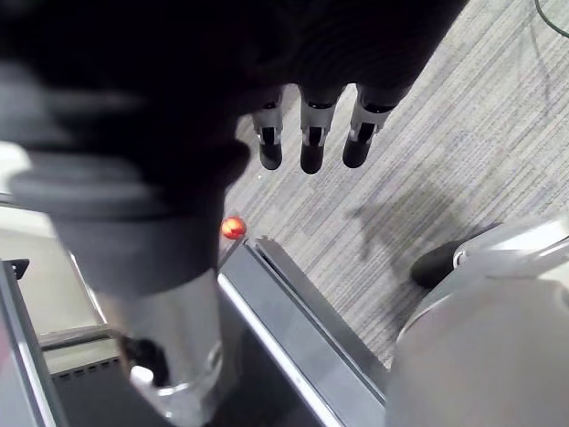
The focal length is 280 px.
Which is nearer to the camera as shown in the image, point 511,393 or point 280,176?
point 511,393

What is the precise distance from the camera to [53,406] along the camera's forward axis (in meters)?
0.185

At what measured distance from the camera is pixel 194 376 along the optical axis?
0.083m

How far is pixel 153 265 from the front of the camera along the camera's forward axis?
6.0cm

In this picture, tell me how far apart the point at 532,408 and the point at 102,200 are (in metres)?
0.134

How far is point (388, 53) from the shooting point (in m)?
0.069

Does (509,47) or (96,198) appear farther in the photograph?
(509,47)

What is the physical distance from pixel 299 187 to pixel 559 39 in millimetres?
554

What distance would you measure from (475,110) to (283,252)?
48.2 cm

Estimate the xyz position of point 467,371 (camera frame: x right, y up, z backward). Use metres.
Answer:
(0.075, -0.065, -0.114)

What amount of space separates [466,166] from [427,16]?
1.899 ft

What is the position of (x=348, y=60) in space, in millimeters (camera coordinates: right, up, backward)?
(16, 38, -70)

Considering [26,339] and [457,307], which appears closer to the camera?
[457,307]

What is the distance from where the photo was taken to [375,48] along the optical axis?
6.7 centimetres

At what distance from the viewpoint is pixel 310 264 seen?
25.27 inches

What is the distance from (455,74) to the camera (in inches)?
22.44

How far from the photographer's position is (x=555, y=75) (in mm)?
503

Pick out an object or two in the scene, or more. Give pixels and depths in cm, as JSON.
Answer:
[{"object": "grey carpet", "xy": [447, 103], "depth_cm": 57.0}]
